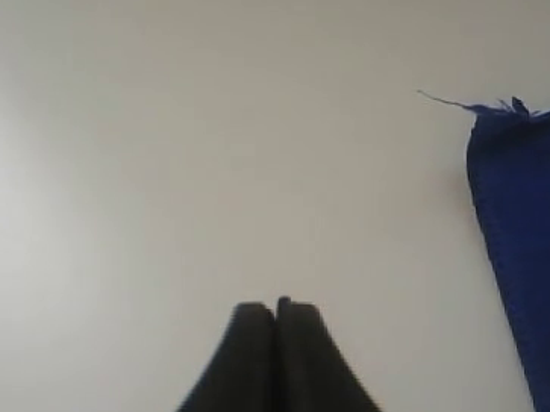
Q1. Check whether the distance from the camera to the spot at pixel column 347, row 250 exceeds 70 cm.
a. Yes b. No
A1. b

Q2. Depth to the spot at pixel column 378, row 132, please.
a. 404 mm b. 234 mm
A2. a

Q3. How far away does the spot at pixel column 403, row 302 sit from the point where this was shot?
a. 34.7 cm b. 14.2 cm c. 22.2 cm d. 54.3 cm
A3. a

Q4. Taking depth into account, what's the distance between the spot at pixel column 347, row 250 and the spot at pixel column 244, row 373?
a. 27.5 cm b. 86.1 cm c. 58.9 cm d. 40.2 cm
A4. a

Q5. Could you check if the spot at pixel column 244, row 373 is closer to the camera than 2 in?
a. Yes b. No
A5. b

